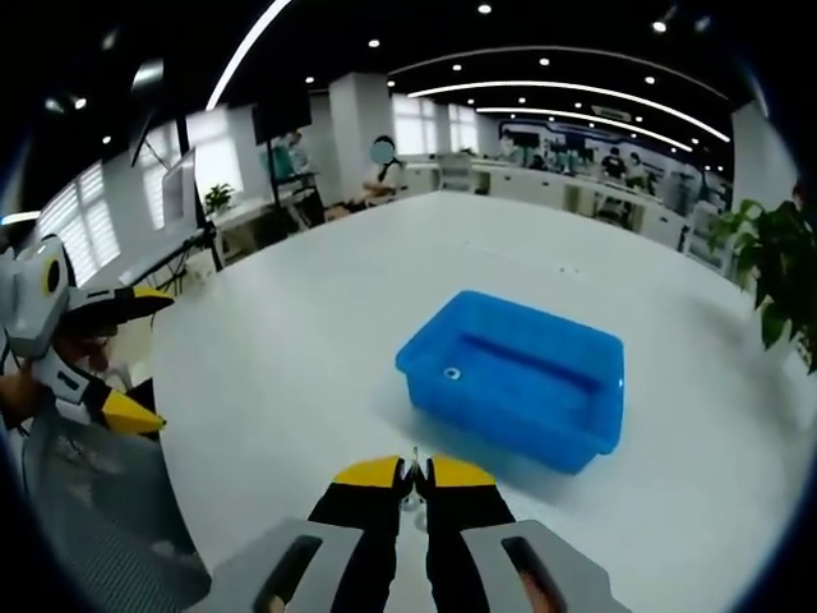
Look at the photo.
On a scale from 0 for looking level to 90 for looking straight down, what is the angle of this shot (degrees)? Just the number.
33
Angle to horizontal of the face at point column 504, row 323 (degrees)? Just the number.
81
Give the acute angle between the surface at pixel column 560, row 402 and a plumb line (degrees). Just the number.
89
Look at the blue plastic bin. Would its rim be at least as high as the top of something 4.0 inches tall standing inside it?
No.
